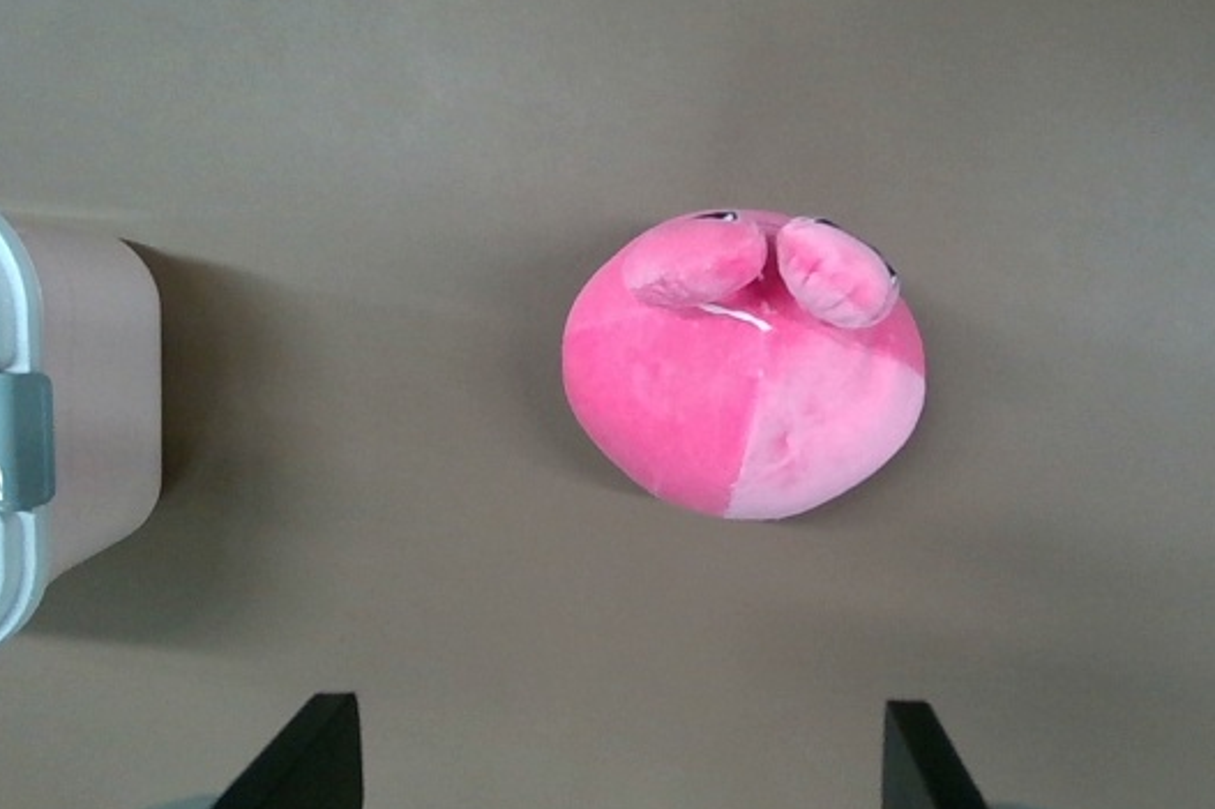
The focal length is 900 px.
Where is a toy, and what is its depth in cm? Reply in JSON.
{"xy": [743, 358], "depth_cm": 39.6}
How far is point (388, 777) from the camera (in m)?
0.59
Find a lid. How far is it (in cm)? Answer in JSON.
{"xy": [1, 399], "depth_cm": 38.9}
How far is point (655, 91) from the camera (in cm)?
51.7
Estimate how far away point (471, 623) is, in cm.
57.1
